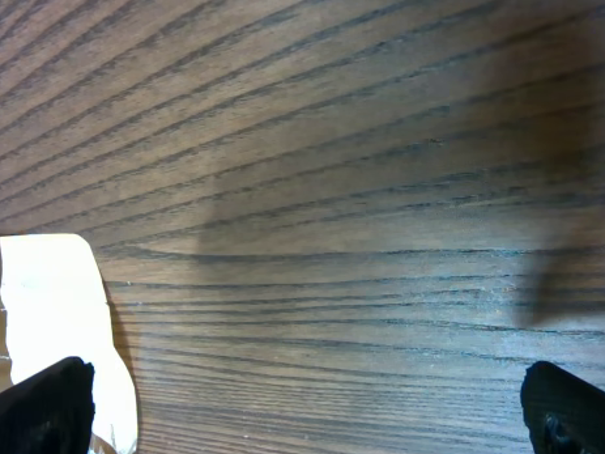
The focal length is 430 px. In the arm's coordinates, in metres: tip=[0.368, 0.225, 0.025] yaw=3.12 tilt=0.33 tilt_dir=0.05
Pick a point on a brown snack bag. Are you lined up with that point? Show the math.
Brown snack bag: at (8, 308)
Spot straight below the gripper: (355, 302)
Error right in the picture ≈ -0.135 m
Error up in the picture ≈ -0.028 m
Picture right, in the arm's axes = (cos(yaw), sin(yaw)) = (cos(3.12), sin(3.12)) = (-1.000, 0.022)
Picture up, in the arm's axes = (-sin(yaw), cos(yaw)) = (-0.022, -1.000)
Move = error right · picture right + error up · picture up = -0.135 · (-1.000, 0.022) + (-0.028) · (-0.022, -1.000) = (0.136, 0.025) m
Target = tip + move = (0.368, 0.225) + (0.136, 0.025) = (0.504, 0.250) m
Length of the move = √(0.136² + 0.025²) = 0.138 m
Lined up (within 0.02 m)? 0.138 ≥ 0.02, so no
